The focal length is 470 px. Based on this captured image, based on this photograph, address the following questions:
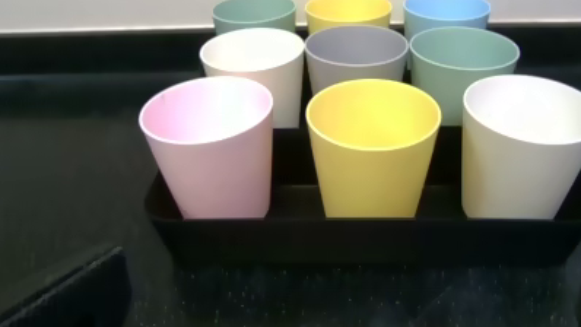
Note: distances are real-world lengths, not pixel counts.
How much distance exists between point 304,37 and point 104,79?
0.212 m

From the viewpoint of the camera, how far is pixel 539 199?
0.248m

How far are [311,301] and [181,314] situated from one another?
0.071 metres

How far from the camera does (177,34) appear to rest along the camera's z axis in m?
0.474

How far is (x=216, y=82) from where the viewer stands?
0.286 metres

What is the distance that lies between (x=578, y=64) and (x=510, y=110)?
0.250 meters

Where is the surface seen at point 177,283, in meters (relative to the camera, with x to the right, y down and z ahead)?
(-0.065, 0.070, 0.286)

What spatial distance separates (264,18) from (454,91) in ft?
0.645

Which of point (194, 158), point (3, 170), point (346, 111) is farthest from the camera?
point (3, 170)

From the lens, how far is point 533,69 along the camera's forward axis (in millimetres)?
457

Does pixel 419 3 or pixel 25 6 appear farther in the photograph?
pixel 25 6

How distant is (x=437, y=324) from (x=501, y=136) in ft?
0.342

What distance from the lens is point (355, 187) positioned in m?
0.252

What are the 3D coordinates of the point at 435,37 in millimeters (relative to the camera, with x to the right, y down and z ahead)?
(109, -95, 342)

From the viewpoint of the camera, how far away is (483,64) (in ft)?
1.108

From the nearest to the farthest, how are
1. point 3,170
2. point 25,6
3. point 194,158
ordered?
point 194,158
point 3,170
point 25,6

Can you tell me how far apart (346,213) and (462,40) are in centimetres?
17.0

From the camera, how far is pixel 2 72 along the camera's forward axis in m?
0.513

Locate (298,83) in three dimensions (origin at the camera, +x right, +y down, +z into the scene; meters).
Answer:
(0.007, -0.059, 0.346)

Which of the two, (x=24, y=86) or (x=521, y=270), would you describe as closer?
(x=521, y=270)

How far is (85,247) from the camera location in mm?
316

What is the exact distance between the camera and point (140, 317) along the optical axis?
0.883 ft

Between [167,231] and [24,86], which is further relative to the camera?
[24,86]
